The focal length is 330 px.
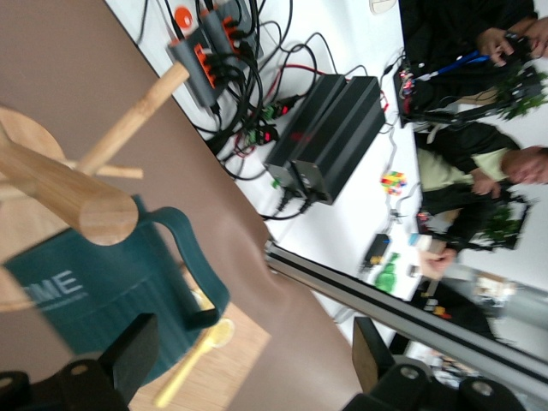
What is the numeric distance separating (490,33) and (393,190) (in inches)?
32.77

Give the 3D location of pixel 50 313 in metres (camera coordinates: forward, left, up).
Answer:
(0.171, 0.117, -0.054)

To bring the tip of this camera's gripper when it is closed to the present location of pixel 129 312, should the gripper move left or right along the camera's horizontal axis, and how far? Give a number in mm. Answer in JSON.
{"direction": "left", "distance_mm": 69}

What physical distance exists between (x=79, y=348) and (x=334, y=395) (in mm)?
1242

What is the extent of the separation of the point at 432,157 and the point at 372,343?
1811 millimetres

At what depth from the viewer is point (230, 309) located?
63.4 cm

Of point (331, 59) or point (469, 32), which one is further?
point (469, 32)

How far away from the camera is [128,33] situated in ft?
1.31

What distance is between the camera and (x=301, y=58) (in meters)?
0.65

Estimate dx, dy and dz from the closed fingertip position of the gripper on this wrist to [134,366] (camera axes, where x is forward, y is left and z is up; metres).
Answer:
(-0.036, 0.045, 0.001)

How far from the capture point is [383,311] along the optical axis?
1.749 feet

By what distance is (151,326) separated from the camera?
14.7 centimetres

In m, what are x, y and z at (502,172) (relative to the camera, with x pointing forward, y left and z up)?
(1.671, -1.146, 0.186)

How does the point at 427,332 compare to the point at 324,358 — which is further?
the point at 324,358

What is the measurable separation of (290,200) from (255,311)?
251 mm

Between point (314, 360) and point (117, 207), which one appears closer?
point (117, 207)

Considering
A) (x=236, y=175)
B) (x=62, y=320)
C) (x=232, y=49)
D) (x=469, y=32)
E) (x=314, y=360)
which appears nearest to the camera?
(x=62, y=320)

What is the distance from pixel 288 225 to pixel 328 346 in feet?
1.72

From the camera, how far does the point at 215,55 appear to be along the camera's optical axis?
464 mm

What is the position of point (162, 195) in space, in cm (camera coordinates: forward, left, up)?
(48.3, 16.7, 2.0)

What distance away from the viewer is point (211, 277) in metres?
0.20

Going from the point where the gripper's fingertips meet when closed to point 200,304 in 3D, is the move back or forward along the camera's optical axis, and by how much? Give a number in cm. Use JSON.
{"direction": "forward", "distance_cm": 6.3}

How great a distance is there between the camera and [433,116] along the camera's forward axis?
1.01m

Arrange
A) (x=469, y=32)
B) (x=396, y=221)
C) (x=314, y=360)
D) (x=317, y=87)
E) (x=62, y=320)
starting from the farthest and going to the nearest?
(x=469, y=32)
(x=396, y=221)
(x=314, y=360)
(x=317, y=87)
(x=62, y=320)

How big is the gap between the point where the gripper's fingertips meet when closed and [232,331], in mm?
527

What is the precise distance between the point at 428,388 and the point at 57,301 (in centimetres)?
17.2

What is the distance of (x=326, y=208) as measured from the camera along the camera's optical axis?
86.9 centimetres
